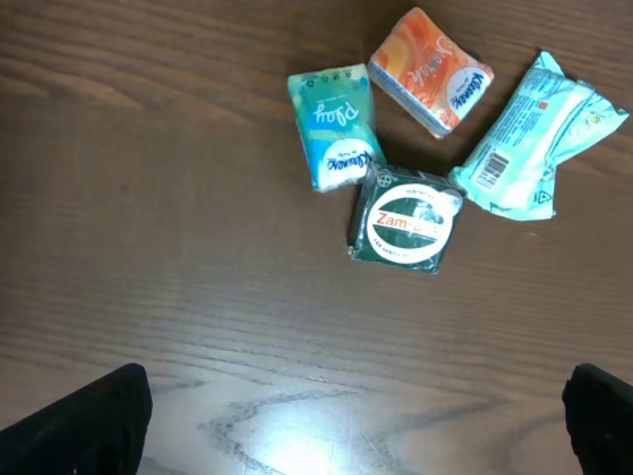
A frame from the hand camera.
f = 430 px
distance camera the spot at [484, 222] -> Approximately 0.312 m.
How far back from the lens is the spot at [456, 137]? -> Roughly 0.311 m.
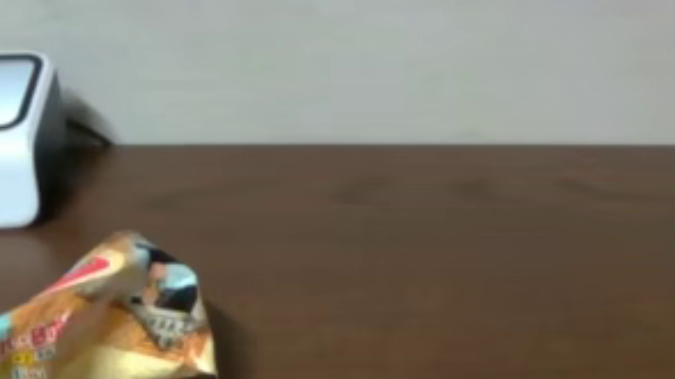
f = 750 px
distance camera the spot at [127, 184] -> Approximately 0.545 m.
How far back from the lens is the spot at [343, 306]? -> Roughly 0.411 m.
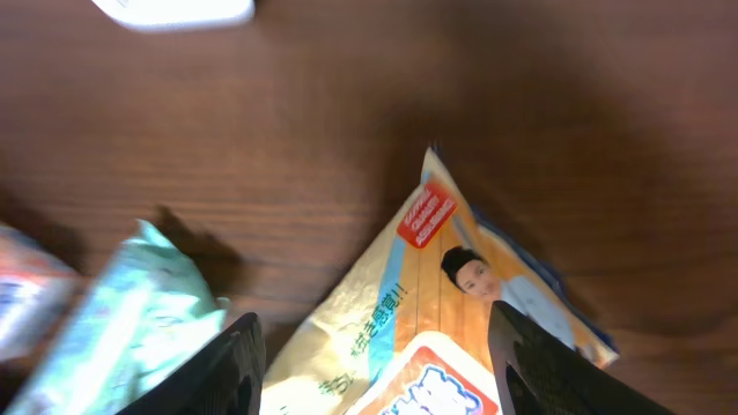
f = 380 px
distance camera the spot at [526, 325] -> Approximately 0.080 m.
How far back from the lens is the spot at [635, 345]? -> Roughly 0.210 m.
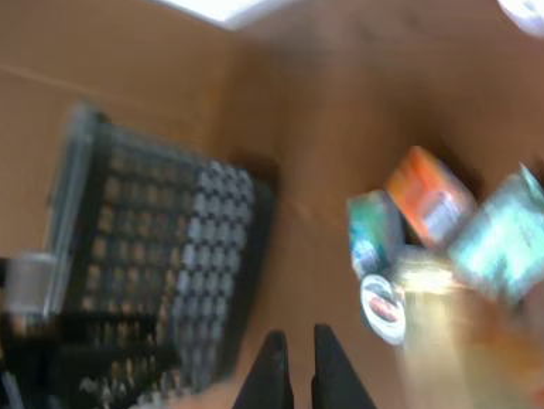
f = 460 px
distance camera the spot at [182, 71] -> Approximately 1.036 m.
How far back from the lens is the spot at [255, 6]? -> Roughly 0.877 m.
